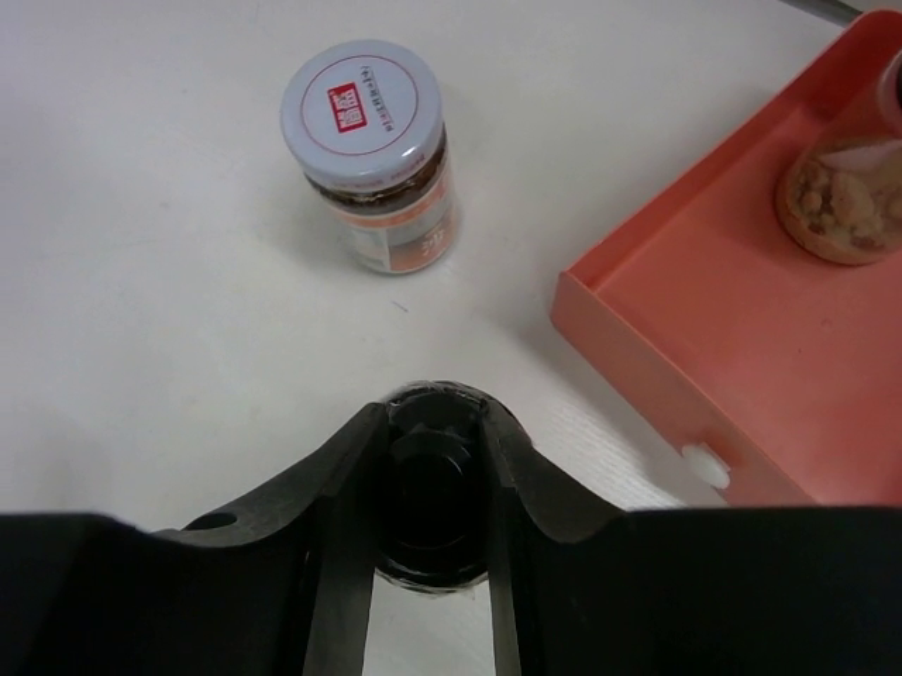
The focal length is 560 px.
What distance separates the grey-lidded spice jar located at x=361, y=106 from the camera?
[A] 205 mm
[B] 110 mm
[A] 205 mm
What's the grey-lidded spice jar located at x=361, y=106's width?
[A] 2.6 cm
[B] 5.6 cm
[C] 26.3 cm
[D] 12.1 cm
[B] 5.6 cm
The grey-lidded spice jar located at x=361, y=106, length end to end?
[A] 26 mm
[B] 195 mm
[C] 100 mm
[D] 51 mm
[C] 100 mm
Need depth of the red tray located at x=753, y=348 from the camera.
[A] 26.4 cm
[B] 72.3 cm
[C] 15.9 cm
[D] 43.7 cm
[A] 26.4 cm
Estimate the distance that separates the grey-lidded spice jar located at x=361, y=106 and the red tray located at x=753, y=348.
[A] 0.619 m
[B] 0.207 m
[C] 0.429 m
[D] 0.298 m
[B] 0.207 m
